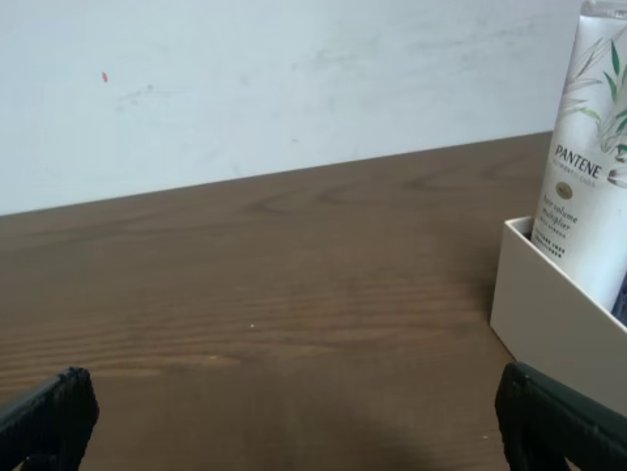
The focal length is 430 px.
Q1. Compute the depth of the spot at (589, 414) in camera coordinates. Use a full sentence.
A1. From the viewpoint of this photo, the spot at (589, 414) is 7.1 cm away.

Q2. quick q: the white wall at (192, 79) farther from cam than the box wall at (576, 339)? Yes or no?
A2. yes

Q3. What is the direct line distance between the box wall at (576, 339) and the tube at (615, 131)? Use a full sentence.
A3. As the crow flies, the box wall at (576, 339) to the tube at (615, 131) is 10.5 cm.

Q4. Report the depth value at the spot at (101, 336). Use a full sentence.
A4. The spot at (101, 336) is at a depth of 36.5 cm.

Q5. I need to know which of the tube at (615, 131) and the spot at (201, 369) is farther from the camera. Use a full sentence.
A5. Of the tube at (615, 131) and the spot at (201, 369), the one with the larger depth is the spot at (201, 369).

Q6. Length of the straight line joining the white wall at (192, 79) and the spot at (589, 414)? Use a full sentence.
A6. The real-world distance between the white wall at (192, 79) and the spot at (589, 414) is approximately 56.6 cm.

